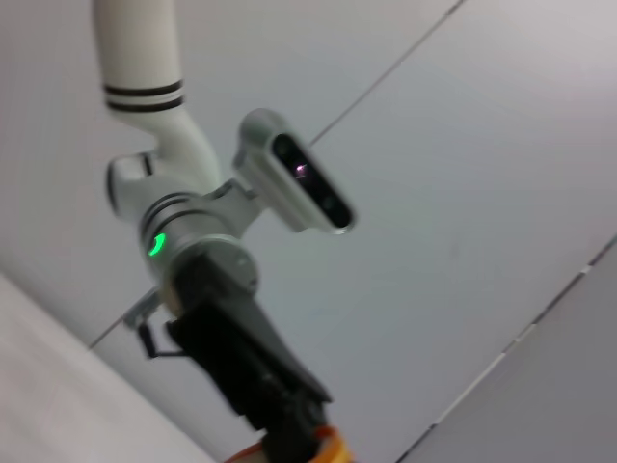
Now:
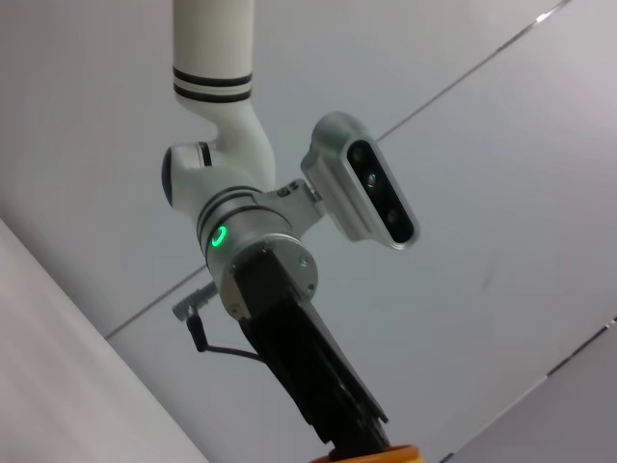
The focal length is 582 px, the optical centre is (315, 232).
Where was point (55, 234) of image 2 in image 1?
[26, 252]
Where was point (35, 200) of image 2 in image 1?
out of view
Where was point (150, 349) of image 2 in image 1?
[136, 352]
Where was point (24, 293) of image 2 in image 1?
out of view
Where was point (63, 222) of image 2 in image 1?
[32, 239]
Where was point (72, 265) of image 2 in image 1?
[48, 280]
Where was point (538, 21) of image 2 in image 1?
out of view
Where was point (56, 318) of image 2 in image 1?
[35, 334]
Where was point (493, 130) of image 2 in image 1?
[446, 99]
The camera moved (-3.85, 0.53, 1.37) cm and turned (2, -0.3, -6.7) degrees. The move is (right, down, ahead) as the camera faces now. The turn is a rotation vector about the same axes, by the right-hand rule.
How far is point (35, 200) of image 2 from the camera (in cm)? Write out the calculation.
Same point in image 1: out of view, so can't triangulate
Estimated depth ≈ 69.4 cm
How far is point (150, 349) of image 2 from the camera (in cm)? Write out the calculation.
Same point in image 1: (136, 352)
Lens distortion: small
With the camera's turn undone = (136, 352) rotated by (-2, 0.3, 6.7) degrees = (124, 351)
Disparity in x = 124 - 150 = -26 px
Pixels from centre = 124 - 315 = -191 px
Depth = (focal length × move right - pixels from centre × move ahead) / disparity = (582 × (-3.85) - (-191) × 1.37) / (-26) = (-2240.7 - (-261.67)) / (-26) = -1979.03 / (-26) = 76.1 cm
